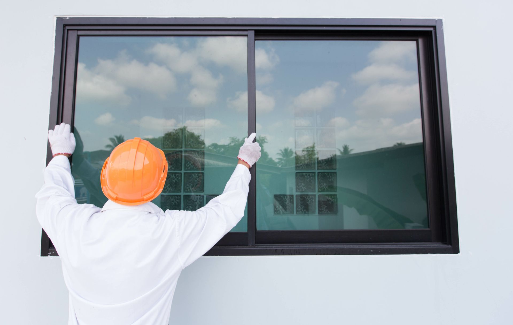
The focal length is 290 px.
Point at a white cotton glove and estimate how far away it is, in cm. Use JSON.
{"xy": [250, 150], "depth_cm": 119.5}
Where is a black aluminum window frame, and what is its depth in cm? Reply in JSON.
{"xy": [299, 30], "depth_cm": 138.5}
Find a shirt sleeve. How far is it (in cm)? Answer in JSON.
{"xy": [212, 217], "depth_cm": 101.0}
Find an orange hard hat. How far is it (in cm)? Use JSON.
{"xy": [134, 172], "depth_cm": 88.7}
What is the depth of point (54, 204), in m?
0.981
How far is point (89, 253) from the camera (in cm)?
87.0
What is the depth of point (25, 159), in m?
1.292
